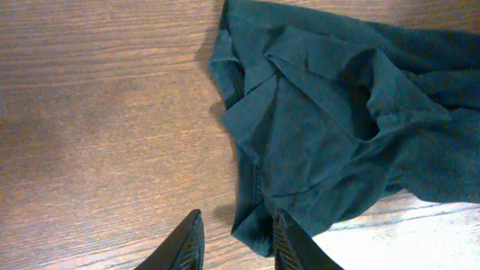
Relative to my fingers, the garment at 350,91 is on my right.
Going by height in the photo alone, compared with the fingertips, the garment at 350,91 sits higher.
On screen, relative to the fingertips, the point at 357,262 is lower.
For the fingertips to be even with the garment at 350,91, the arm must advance 136mm.
